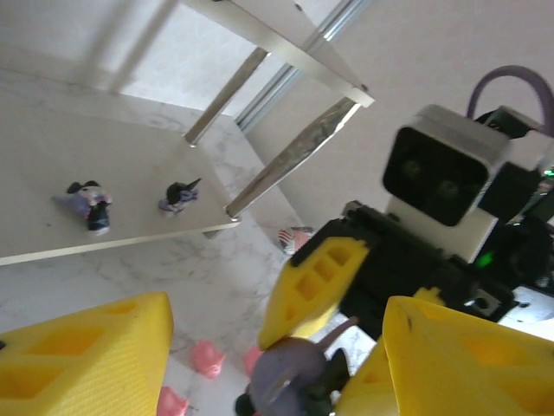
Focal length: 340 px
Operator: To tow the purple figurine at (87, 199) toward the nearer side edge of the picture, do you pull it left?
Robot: yes
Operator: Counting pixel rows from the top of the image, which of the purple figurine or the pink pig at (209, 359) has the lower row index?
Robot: the purple figurine
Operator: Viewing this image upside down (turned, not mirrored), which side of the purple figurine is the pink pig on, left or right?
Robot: left
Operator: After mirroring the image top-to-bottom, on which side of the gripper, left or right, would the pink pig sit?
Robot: left
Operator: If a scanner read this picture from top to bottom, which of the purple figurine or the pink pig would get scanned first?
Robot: the purple figurine
